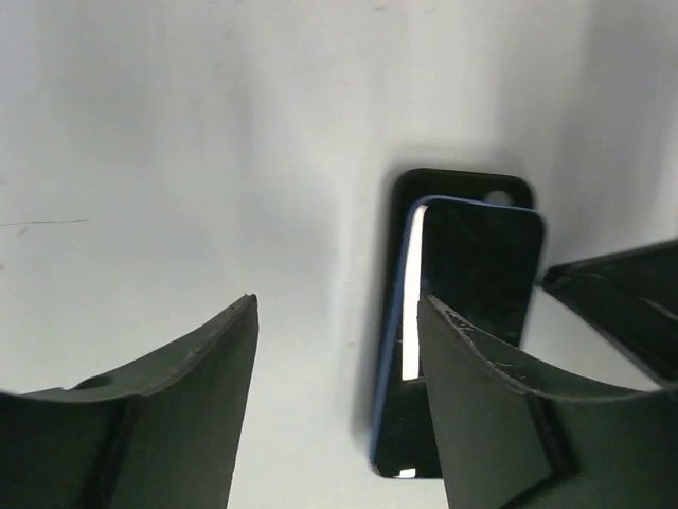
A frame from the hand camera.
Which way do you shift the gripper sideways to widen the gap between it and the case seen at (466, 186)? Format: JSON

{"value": "left"}

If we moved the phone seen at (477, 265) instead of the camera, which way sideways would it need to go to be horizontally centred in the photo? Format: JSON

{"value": "left"}

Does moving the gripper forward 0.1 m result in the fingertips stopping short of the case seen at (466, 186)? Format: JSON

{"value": false}

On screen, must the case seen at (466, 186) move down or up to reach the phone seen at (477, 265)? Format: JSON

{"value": "down"}

